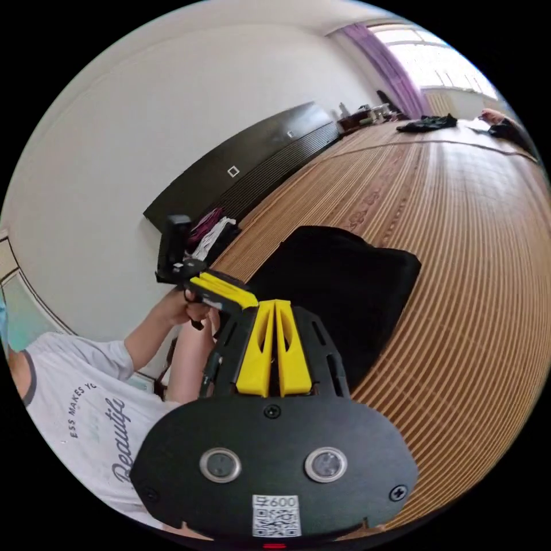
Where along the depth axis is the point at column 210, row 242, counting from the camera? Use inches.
I'd estimate 34.8 inches.
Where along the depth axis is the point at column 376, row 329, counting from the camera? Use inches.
I'd estimate 7.7 inches.
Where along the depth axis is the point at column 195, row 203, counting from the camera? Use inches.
I'd estimate 45.9 inches.
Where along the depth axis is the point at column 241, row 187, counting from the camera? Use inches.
I'd estimate 49.5 inches.
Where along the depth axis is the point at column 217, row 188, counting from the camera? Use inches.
I'd estimate 46.8 inches.
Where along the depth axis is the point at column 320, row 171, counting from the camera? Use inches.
I'd estimate 31.0 inches.
